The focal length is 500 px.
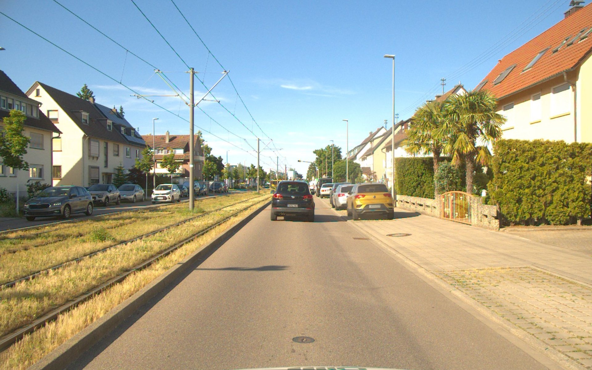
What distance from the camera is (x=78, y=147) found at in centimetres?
5322

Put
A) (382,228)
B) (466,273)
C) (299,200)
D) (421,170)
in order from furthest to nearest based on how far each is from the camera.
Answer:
(421,170)
(299,200)
(382,228)
(466,273)

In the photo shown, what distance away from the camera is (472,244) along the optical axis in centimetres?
1212

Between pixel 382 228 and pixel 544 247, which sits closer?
pixel 544 247

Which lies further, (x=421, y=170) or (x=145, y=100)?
(x=421, y=170)

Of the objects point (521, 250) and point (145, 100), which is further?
point (145, 100)

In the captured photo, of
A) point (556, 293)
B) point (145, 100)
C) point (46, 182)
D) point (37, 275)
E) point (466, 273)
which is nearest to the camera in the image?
point (556, 293)

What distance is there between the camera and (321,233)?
1590 centimetres

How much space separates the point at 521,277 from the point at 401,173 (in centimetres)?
2094

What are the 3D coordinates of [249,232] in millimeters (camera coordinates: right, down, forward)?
(-1602, 1503, 15478)

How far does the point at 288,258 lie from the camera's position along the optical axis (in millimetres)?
10366

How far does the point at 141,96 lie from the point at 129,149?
44.8 metres

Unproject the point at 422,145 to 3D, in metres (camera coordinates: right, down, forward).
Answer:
(6.41, -1.82, 26.17)

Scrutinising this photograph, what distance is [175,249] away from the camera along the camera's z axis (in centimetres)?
1079

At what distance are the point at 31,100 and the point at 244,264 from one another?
41621mm

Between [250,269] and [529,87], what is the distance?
71.1 ft

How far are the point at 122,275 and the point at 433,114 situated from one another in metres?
20.9

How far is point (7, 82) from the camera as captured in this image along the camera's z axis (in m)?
46.2

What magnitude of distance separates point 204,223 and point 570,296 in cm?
1359

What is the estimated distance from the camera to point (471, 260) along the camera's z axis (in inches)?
390

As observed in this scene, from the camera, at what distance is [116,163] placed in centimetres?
6273

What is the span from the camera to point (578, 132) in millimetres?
20917

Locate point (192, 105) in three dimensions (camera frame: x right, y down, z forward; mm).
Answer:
(-5622, -3781, 25862)
